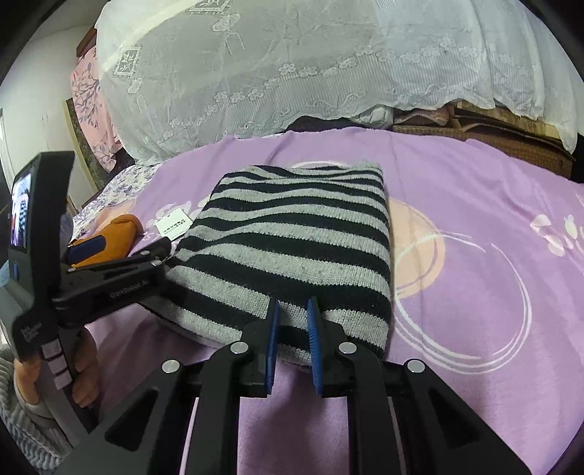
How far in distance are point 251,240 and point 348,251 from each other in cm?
7.1

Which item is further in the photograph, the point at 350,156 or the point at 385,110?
the point at 385,110

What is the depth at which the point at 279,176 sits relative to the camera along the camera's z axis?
0.852 ft

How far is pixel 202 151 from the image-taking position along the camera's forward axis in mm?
559

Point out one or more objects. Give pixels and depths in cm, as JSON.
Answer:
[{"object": "striped sweater", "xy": [292, 241], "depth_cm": 15.9}, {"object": "purple printed blanket", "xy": [475, 205], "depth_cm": 20.8}]

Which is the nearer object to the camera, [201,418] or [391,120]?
[201,418]

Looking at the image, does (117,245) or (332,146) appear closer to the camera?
(117,245)

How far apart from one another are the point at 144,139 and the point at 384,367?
1082 mm

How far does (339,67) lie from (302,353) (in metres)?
0.645

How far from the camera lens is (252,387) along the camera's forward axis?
6.2cm

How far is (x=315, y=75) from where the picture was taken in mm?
485

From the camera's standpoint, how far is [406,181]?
0.906ft

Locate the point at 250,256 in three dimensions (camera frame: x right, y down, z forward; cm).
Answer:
(-3.0, 0.5, 15.2)

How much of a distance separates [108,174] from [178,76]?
1019mm

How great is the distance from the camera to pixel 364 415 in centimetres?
4.5

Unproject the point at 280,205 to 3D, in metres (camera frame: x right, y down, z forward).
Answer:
(-0.011, -0.039, 0.199)

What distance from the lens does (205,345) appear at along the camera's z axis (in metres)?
0.144

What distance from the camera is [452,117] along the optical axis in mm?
426
